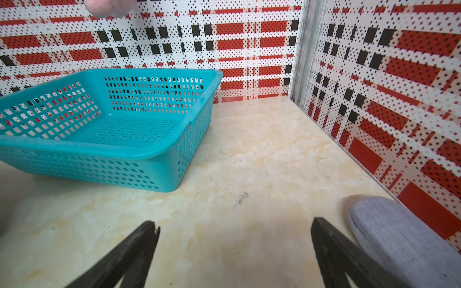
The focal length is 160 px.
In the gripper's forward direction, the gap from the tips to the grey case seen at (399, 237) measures 3.8 cm.
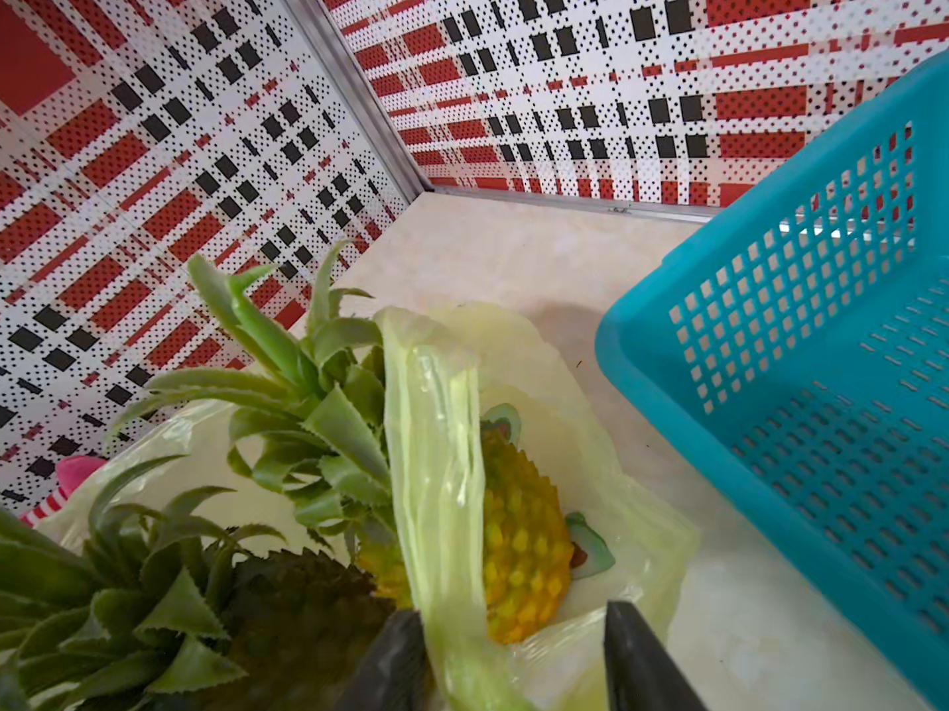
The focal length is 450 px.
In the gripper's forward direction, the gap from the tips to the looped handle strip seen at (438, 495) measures 2.7 cm.
